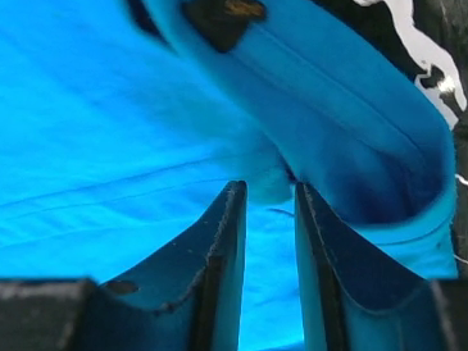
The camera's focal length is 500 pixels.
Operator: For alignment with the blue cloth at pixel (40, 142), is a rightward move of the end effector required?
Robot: no
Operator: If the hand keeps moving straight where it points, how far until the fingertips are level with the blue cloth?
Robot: 2.0 centimetres
